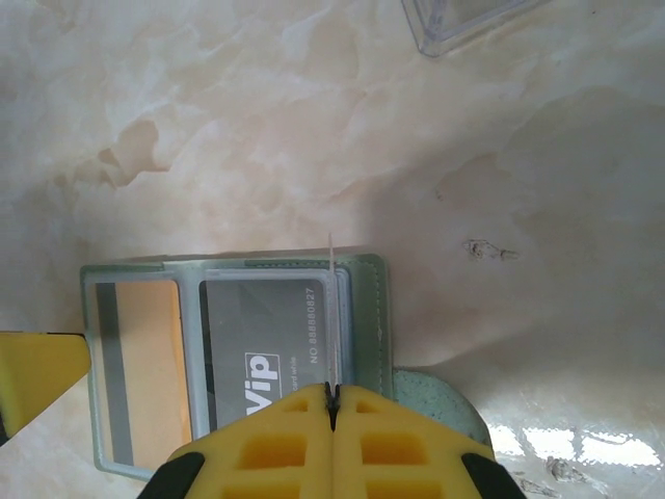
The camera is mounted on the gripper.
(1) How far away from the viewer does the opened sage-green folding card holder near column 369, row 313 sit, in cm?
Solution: Approx. 14.3 centimetres
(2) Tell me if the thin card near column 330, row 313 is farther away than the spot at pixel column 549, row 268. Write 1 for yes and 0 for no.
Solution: 1
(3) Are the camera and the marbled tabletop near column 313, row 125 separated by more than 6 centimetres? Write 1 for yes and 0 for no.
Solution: 1
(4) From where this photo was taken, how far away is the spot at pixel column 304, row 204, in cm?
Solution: Approx. 15.5 centimetres
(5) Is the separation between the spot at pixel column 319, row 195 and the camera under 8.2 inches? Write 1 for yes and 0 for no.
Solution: 1
